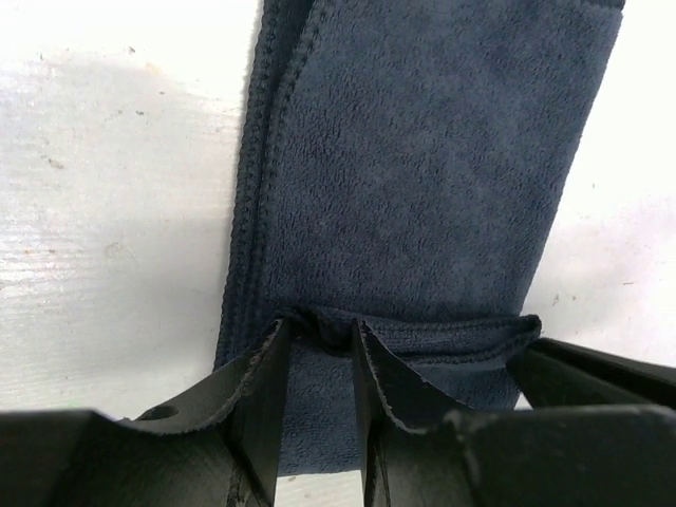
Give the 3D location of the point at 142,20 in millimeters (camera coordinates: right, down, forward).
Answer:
(-59, -69, 119)

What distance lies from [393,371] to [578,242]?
177 mm

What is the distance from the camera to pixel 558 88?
17.3 cm

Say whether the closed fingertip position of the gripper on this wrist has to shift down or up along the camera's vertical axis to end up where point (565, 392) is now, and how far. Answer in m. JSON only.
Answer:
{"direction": "down", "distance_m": 0.027}

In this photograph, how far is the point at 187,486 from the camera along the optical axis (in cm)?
5.4

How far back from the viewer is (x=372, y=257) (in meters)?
0.167

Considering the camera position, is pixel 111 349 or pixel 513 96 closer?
pixel 111 349

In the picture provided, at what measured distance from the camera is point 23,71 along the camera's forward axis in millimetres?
112

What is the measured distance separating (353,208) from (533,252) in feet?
0.313

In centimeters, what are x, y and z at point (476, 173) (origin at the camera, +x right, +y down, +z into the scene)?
(5.6, -3.5, 17.4)

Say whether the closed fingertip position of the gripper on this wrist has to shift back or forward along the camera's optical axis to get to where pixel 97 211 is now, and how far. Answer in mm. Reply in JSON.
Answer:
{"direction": "back", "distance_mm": 18}

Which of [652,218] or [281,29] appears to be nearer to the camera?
[281,29]

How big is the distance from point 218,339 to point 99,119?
0.086 metres

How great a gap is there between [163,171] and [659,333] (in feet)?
1.093

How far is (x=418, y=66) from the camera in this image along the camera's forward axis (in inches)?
5.92

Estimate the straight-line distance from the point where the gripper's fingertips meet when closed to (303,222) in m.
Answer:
0.038

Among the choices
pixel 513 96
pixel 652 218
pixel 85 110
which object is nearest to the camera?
pixel 85 110

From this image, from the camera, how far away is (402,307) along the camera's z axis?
0.589 feet

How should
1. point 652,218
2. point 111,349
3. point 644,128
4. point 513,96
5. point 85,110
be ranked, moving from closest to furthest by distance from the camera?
point 85,110 → point 111,349 → point 513,96 → point 644,128 → point 652,218

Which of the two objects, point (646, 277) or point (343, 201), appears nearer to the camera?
point (343, 201)

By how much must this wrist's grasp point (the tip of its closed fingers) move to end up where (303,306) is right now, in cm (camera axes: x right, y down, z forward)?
(-0.8, -0.5, 1.0)

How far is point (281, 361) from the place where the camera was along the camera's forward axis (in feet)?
0.396

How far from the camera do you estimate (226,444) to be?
0.209 feet

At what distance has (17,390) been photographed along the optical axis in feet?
0.449

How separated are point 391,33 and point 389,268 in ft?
0.288

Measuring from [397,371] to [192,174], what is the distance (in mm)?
93

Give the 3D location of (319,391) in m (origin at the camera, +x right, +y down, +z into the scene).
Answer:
(-0.011, 0.056, 0.170)
